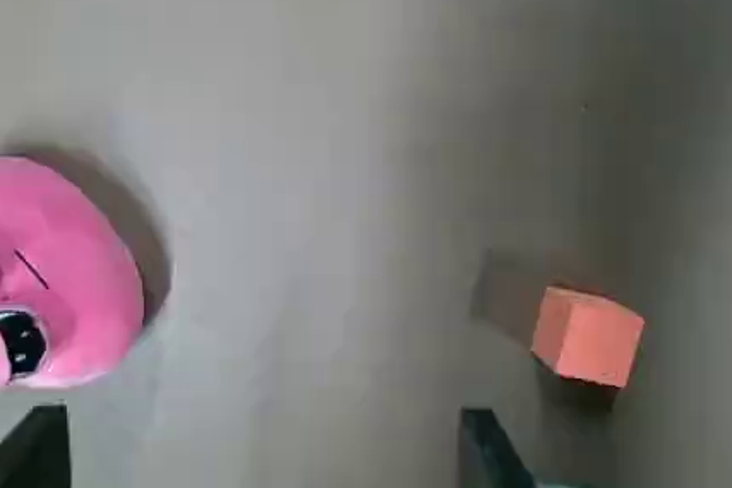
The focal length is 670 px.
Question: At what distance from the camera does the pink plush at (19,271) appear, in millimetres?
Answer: Estimated at 460 mm.

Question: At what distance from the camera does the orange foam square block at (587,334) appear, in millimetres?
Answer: Estimated at 539 mm.

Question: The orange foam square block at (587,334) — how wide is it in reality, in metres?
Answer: Just about 0.081 m.

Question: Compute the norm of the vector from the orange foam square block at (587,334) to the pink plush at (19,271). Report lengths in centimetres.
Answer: About 43.9 cm, straight-line.

